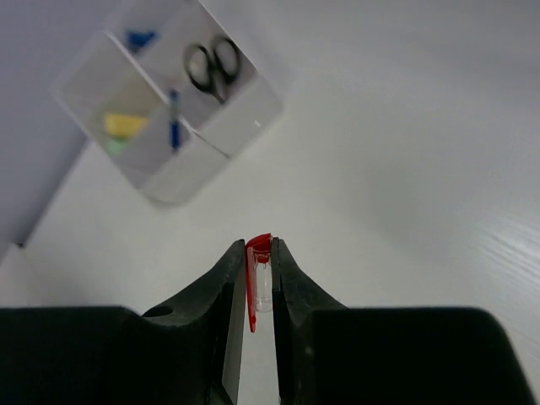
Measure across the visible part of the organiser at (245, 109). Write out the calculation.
Physical size ≈ 19.4 cm
Opposite edges: (107, 28), (230, 159)
Size in the image = √((230 - 107)² + (159 - 28)²) = 180 px
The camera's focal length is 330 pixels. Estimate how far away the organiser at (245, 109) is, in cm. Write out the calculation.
Depth = focal length · physical size / size in the image = 330 · 19.4 / 180 = 35.6 cm
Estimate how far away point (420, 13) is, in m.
0.355
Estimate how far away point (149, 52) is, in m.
0.356
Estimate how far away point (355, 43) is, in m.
0.379
